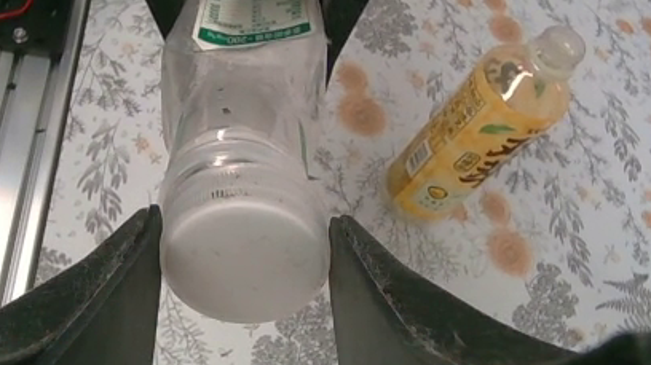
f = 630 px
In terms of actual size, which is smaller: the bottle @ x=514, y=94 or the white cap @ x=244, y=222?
the white cap

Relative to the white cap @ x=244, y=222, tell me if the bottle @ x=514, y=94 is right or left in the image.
right

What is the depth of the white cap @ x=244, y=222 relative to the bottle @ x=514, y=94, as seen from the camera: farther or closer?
closer

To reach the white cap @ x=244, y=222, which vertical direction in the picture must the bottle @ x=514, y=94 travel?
down

